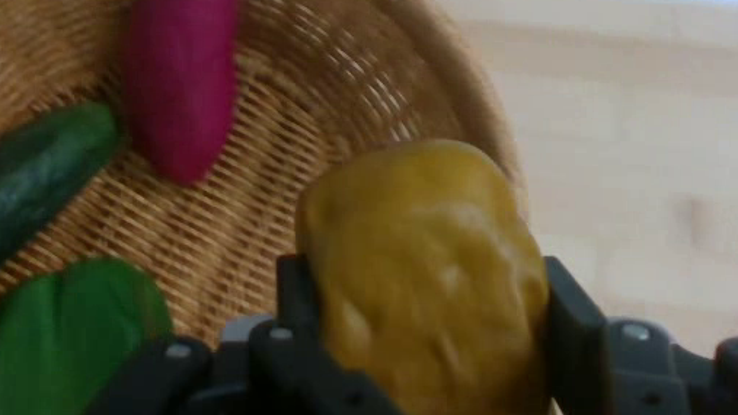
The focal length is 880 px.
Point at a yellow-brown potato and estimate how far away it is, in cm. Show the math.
Pixel: (425, 280)
Endpoints: (321, 298), (546, 282)
Size in the image = sqrt((546 - 321)^2 + (298 - 282)^2) = 226 px
Physical size: about 4.1 cm
Distance = focal length * physical size / size in the image = 880 * 4.1 / 226 = 16.0 cm
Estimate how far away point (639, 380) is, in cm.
11.5
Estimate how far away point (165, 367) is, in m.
0.128
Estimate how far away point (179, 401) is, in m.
0.124
